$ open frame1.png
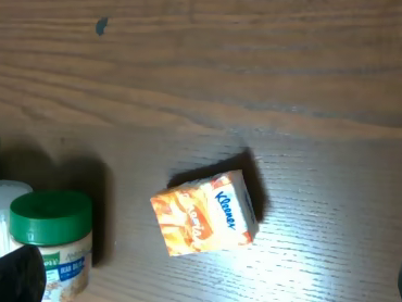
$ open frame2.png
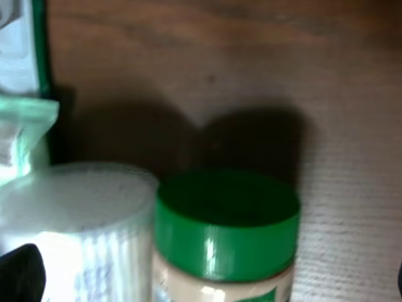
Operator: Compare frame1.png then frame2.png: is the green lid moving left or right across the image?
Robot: right
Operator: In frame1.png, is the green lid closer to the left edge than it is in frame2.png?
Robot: yes
